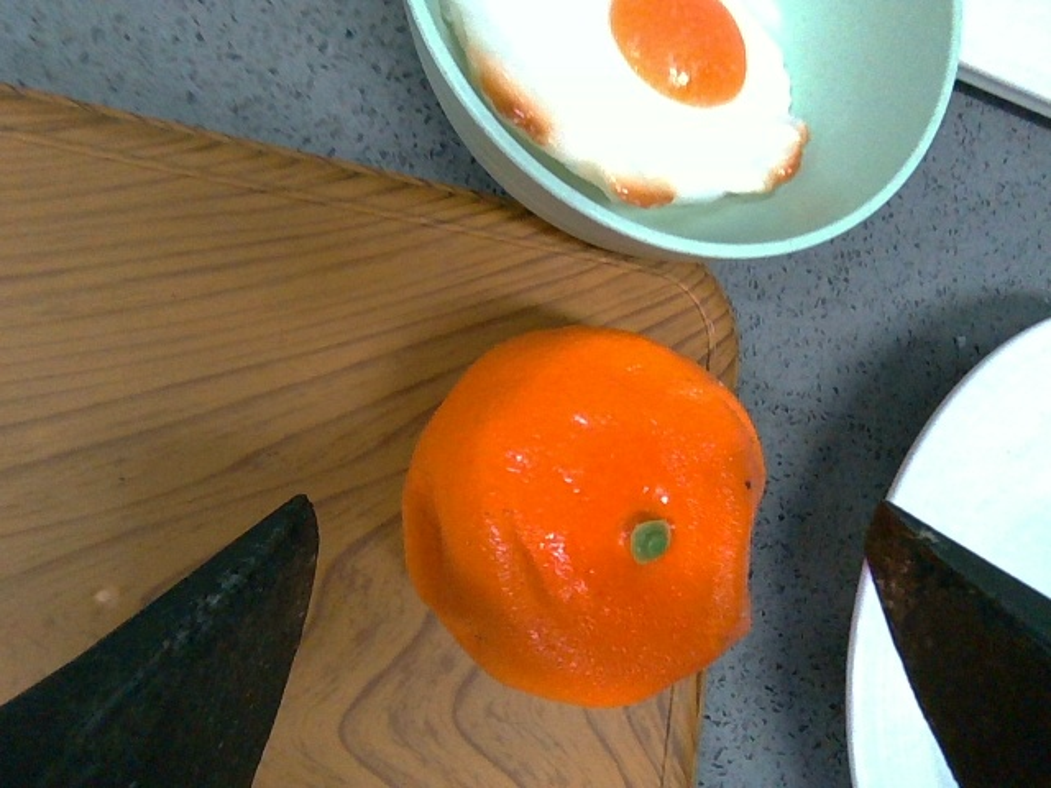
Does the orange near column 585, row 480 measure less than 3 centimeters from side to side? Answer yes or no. no
